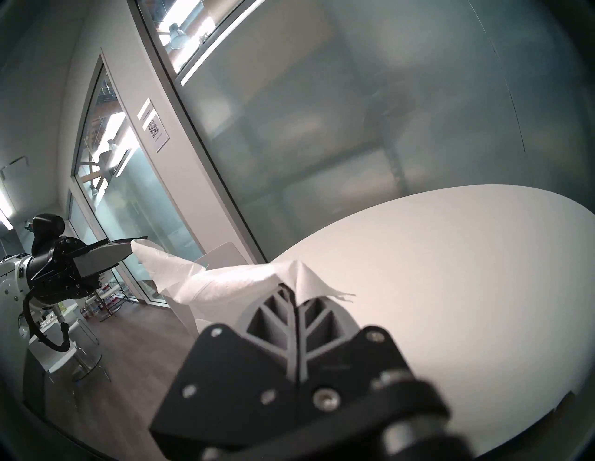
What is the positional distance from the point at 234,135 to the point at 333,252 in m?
0.867

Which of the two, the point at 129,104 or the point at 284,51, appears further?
the point at 129,104

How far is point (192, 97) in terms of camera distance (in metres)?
1.185

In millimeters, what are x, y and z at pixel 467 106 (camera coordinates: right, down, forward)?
(571, -400, 636)

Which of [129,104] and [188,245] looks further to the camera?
[188,245]

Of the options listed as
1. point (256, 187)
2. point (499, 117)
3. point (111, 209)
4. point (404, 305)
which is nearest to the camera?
point (404, 305)

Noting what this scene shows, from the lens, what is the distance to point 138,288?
3.817 m

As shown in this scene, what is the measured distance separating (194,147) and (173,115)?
0.730 ft

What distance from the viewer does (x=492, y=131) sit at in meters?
0.625

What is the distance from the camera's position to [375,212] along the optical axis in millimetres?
840

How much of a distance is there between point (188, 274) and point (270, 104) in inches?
40.25

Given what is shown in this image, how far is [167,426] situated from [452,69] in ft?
3.150

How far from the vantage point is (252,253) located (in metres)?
1.490

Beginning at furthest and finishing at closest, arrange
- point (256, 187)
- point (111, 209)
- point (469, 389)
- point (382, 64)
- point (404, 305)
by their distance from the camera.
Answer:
point (111, 209) > point (256, 187) > point (382, 64) > point (404, 305) > point (469, 389)

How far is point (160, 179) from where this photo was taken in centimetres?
159.5

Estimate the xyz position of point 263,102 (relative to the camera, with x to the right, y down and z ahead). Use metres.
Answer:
(-0.141, -0.588, 1.013)

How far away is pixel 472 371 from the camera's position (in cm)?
22.9

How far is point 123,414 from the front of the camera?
4.691 feet

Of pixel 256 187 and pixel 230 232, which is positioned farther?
pixel 230 232

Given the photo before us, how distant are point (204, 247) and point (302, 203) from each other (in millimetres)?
964

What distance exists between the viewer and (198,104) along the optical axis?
3.900 ft

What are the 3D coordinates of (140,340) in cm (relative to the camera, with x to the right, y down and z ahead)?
(-193.7, 143.1, 255.8)

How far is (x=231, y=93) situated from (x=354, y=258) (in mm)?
1002
